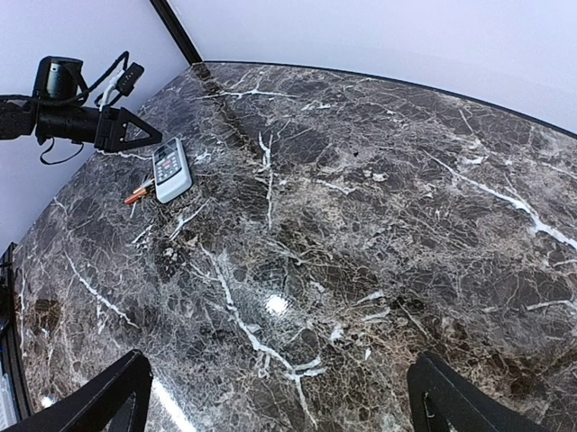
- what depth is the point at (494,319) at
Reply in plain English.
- The point at (494,319) is at a depth of 0.190 m.
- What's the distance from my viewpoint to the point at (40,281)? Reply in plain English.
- The photo places the point at (40,281) at a depth of 0.444 m.
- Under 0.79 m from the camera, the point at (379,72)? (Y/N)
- Y
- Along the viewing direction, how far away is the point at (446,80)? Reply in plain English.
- The depth of the point at (446,80) is 0.362 m.
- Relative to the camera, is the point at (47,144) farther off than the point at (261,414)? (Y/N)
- Y
